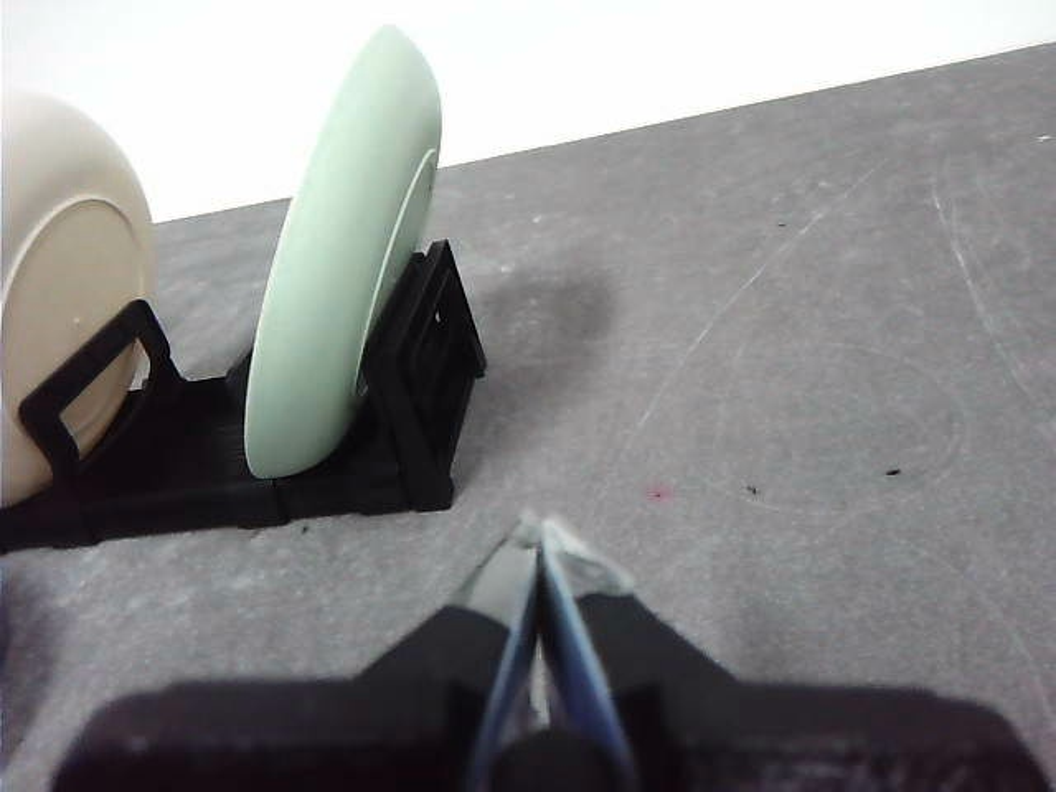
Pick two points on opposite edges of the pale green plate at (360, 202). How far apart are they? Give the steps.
True size ≈ 17.6 cm
Opposite edges: (260, 476), (418, 51)
Apparent size = sqrt((418 - 260)^2 + (476 - 51)^2) = 453 px
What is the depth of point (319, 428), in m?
0.28
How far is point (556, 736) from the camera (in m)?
0.10
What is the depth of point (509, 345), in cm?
43.6
